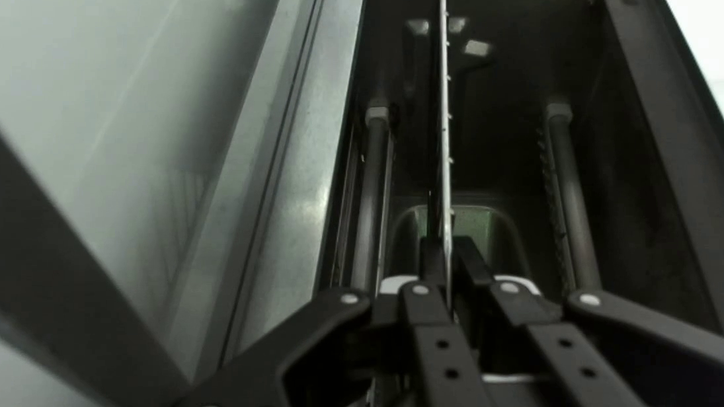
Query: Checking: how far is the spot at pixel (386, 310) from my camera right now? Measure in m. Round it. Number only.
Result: 0.12
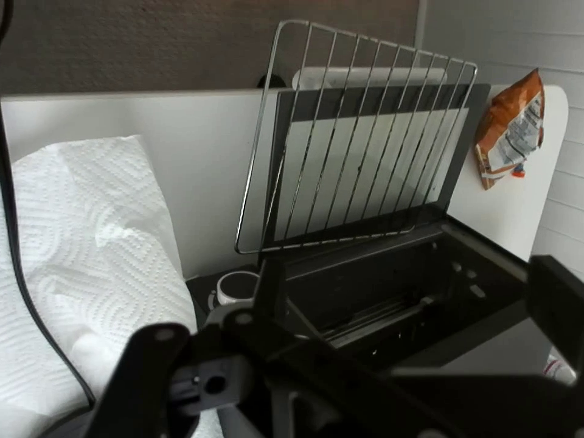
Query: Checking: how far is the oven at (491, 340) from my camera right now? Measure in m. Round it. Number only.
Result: 0.39
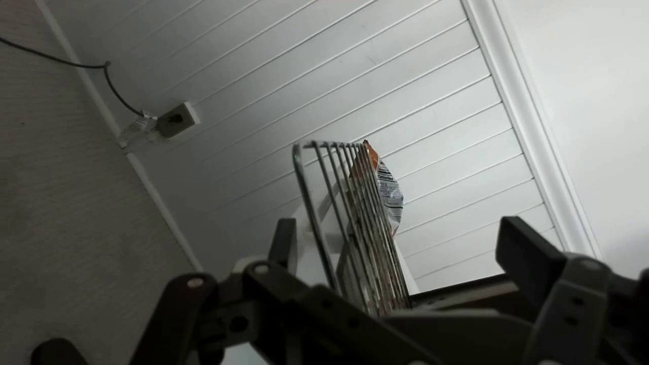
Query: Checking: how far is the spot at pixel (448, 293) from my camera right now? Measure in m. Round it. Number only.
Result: 0.43
